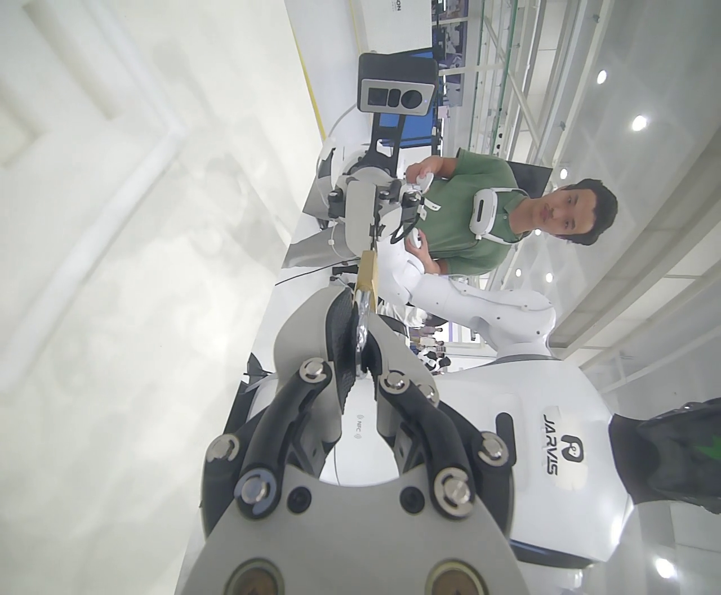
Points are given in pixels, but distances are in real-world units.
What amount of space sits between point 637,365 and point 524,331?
14.658 feet

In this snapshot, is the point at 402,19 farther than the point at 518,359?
Yes

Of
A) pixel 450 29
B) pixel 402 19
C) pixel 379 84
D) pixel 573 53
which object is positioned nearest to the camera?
pixel 379 84

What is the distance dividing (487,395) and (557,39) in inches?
226.02

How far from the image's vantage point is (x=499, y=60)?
3.968 m

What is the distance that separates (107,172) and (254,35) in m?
0.442

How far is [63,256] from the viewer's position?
0.198m

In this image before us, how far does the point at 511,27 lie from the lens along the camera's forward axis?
3.586m

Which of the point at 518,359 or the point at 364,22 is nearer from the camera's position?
the point at 518,359

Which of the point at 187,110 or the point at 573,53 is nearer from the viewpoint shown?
the point at 187,110

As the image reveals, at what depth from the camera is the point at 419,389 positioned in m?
0.085

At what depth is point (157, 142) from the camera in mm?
272

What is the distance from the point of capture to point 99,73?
0.689 ft

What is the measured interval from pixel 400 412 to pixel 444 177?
118.0 cm

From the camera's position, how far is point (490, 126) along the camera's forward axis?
15.481 feet

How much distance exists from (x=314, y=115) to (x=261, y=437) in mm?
898

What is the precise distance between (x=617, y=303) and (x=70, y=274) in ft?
15.787

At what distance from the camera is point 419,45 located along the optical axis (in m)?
2.835

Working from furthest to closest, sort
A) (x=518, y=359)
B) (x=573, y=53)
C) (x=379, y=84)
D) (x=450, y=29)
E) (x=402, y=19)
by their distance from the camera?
(x=450, y=29) > (x=573, y=53) > (x=402, y=19) > (x=518, y=359) > (x=379, y=84)

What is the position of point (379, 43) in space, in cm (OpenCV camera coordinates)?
(28.3, -301.0, 289.4)

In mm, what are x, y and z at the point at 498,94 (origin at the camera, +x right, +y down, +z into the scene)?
(2444, -3615, 4328)

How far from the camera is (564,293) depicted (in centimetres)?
428.6

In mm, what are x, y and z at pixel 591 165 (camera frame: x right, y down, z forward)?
(3282, -1980, 3487)
